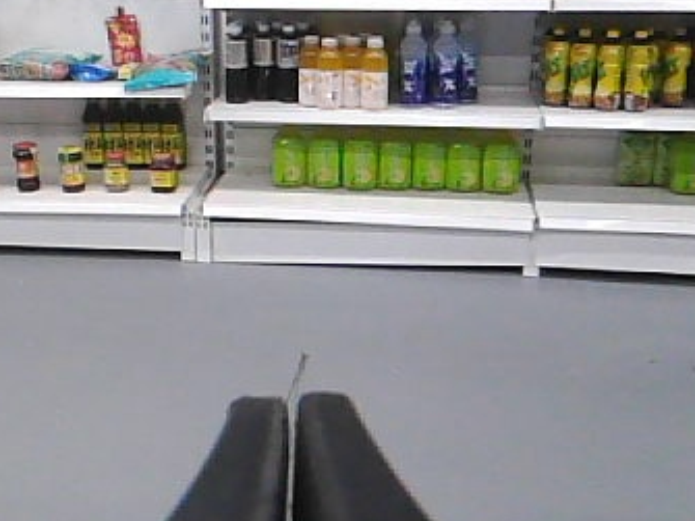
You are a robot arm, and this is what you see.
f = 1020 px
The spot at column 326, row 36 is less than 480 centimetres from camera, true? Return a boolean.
True
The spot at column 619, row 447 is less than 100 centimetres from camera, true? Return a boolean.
False
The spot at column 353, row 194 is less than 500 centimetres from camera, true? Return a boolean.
True
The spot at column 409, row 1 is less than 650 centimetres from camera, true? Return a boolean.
True
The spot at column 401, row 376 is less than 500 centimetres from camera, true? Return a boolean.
True
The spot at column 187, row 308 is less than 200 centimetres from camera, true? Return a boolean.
False
